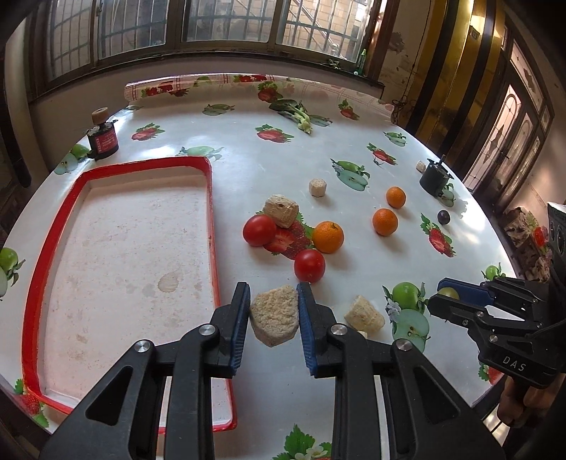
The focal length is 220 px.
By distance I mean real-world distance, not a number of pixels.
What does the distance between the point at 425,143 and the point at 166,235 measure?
157.9 cm

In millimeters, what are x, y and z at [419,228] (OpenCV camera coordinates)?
(242, -6, 298)

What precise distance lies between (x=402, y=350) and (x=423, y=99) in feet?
5.458

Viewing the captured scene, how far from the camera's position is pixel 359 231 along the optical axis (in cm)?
26.9

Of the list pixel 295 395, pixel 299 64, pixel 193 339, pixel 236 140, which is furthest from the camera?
pixel 299 64

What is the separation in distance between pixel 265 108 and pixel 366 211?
0.414 metres

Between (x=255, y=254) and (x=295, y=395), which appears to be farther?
(x=255, y=254)

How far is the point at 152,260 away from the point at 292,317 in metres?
0.158

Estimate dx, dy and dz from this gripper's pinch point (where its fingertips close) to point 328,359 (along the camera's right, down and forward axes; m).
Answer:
(0.021, 0.011, -0.063)

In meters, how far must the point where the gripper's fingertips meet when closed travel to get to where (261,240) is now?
0.092

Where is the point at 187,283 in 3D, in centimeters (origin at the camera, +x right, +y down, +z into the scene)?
(-7.8, 4.7, 18.8)

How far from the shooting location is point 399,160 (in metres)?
0.462

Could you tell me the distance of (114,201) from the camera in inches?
9.25

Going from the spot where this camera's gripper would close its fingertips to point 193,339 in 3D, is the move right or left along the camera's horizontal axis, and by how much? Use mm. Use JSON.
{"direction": "left", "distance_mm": 29}

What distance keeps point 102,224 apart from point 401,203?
1.418ft

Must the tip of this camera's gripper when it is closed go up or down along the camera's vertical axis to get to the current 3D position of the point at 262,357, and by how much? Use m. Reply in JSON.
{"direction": "down", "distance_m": 0.067}

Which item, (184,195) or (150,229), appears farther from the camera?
(184,195)

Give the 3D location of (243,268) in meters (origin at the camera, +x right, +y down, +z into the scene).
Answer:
(-0.028, 0.035, 0.209)

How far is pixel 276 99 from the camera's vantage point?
560mm

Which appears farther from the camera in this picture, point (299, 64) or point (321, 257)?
point (299, 64)

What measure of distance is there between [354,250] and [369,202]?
0.364 ft

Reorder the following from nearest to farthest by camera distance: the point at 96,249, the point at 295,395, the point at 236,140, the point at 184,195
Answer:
the point at 295,395 → the point at 96,249 → the point at 184,195 → the point at 236,140

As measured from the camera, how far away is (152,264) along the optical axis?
192 mm

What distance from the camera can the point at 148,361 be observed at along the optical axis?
57 millimetres

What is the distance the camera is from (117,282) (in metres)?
0.171

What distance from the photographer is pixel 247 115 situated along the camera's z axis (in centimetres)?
47.0

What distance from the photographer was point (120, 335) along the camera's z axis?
0.459 ft
